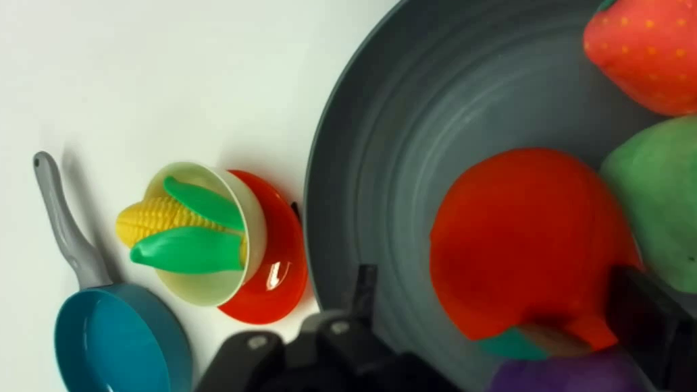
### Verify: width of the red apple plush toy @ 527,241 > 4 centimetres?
Yes.

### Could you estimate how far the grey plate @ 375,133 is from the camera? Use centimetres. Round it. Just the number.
25

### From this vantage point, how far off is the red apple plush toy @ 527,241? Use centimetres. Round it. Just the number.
16

